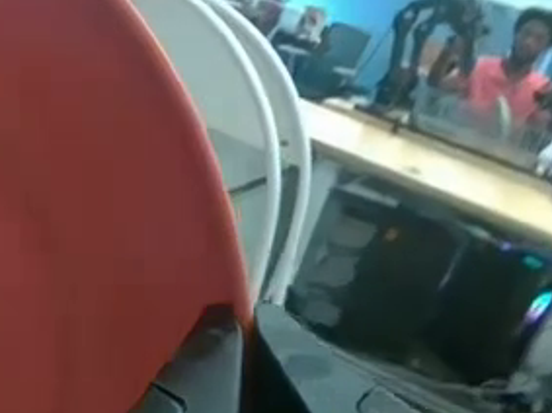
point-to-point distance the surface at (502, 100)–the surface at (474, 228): 0.72 m.
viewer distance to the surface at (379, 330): 2.40 m.
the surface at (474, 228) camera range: 2.30 m.
